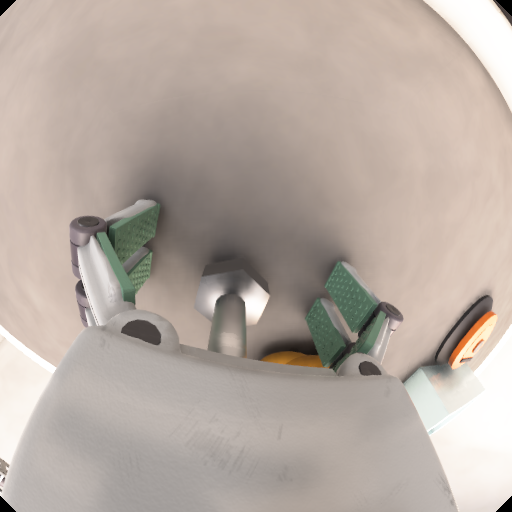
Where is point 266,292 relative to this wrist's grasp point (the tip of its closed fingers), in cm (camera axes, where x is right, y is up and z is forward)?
(1.4, -1.1, -2.1)

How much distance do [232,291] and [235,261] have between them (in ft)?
0.054

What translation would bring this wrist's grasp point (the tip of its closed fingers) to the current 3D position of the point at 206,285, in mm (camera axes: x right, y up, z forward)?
(-16, -6, -27)

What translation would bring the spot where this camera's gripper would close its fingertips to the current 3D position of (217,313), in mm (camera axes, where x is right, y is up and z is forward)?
(-8, -18, -37)

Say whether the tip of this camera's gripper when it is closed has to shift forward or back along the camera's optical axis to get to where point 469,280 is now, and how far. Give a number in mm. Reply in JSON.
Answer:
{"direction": "forward", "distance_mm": 25}

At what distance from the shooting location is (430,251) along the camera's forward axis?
0.437 ft

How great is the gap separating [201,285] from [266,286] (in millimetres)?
35

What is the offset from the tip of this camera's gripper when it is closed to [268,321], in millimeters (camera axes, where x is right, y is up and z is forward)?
(18, -40, 21)

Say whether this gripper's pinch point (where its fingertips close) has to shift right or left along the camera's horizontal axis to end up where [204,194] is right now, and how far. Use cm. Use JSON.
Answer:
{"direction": "left", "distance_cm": 1.9}

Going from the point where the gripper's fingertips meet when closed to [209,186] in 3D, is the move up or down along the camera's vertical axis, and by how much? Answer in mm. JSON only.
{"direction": "up", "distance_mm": 46}

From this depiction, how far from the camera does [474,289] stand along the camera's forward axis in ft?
0.530

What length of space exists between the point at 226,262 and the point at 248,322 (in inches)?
1.39

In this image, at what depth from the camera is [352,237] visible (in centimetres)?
12.5

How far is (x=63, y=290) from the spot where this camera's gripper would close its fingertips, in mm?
165

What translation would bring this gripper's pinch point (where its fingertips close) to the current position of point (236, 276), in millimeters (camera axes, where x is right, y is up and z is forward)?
(-1, -2, -28)

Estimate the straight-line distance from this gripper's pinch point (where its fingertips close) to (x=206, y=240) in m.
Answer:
0.027

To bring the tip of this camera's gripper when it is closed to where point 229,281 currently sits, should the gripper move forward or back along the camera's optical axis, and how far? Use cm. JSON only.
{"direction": "back", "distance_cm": 2.7}

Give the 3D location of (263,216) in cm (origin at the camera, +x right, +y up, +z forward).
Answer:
(0.4, 2.2, 11.7)

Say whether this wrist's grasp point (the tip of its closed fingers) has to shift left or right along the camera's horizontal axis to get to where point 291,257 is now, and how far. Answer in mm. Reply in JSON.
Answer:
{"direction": "right", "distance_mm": 31}

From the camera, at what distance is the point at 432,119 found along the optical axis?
89 mm
